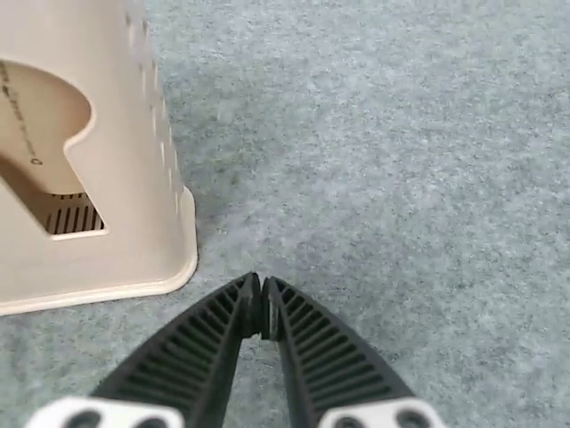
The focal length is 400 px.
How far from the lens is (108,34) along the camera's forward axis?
104 millimetres

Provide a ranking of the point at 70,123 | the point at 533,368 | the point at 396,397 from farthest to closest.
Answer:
the point at 533,368
the point at 70,123
the point at 396,397

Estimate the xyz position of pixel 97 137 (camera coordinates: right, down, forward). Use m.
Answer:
(-0.054, -0.021, 0.119)

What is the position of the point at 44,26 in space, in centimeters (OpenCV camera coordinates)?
(-5.5, -4.2, 9.3)

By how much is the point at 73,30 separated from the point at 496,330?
0.195 meters

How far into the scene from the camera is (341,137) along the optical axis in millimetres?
247

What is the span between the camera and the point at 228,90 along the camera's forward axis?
0.897ft

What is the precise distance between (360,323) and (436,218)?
0.238 feet

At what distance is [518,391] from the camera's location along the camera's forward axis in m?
0.169

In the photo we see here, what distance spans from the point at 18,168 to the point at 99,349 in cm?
9.2

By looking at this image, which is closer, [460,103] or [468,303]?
[468,303]

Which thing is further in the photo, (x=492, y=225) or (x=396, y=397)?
(x=492, y=225)

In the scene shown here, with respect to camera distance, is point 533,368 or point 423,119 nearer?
point 533,368

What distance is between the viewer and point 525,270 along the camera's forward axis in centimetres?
19.8

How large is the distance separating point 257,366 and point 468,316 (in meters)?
0.099

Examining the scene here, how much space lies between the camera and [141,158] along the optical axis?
0.132 m

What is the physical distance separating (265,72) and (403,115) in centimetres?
9.8

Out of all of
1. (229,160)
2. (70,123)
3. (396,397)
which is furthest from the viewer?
(229,160)

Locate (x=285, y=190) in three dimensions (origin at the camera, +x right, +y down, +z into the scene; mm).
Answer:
(2, -12, 227)

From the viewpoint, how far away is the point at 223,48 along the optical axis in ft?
0.976

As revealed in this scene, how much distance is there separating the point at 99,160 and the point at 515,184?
0.211m

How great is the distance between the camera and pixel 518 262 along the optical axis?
200mm

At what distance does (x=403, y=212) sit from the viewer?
21.7 cm
